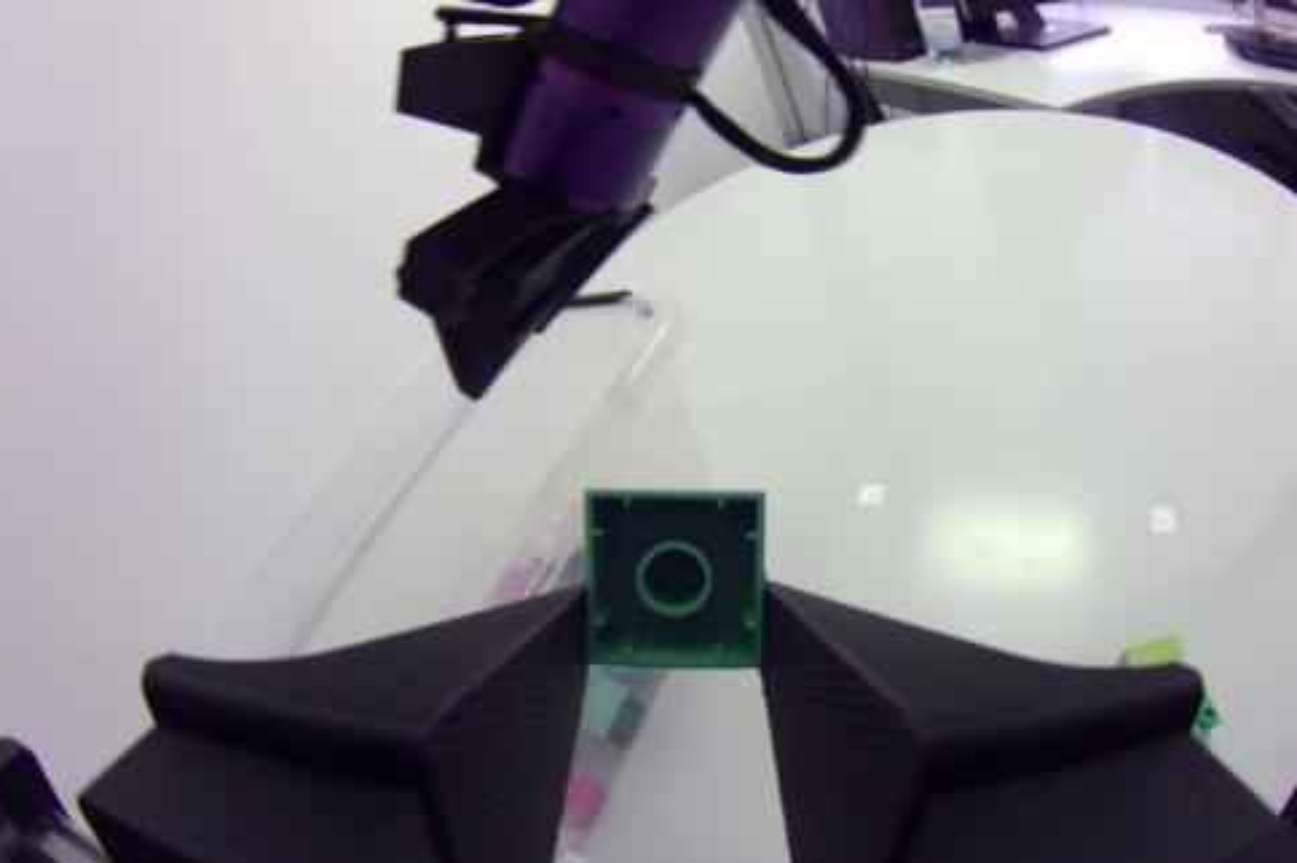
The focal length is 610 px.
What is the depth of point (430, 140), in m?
0.60
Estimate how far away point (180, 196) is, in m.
0.38
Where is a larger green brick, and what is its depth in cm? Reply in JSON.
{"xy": [671, 540], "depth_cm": 10.2}
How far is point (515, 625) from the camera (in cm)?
7.8
